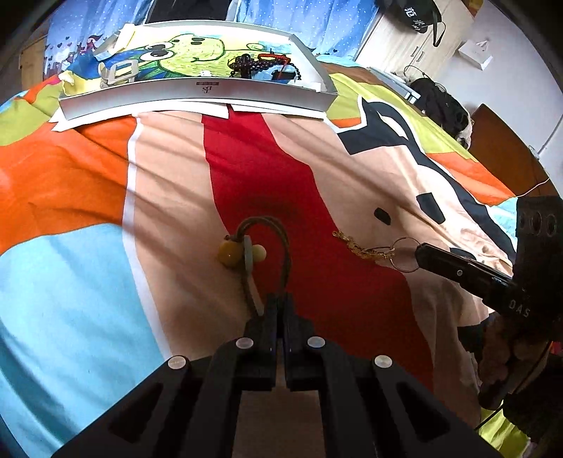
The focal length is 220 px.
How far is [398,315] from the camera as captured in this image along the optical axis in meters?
0.154

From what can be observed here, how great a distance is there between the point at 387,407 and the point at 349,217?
20.7 cm

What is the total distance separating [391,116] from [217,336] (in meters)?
0.520

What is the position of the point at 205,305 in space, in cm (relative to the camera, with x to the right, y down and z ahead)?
(-4.4, 3.6, 12.1)

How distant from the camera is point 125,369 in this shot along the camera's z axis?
0.288 ft

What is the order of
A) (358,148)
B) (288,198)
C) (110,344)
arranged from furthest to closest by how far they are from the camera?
(358,148) > (288,198) > (110,344)

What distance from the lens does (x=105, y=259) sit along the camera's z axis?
0.103m

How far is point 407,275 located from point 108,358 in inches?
9.61

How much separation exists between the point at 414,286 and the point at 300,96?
244mm

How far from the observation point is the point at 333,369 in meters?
0.061

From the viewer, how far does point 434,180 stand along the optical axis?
1.114 ft

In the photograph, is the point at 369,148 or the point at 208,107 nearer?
the point at 208,107

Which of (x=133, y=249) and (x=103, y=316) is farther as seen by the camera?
(x=133, y=249)

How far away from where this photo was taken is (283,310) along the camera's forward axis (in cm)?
10.0

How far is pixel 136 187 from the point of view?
0.493 feet

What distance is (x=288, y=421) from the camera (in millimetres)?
101

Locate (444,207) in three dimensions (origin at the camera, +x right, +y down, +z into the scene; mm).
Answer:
(322, -74, 324)

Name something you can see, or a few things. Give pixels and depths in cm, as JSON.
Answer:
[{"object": "white tray", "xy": [211, 93], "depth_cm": 18.5}]
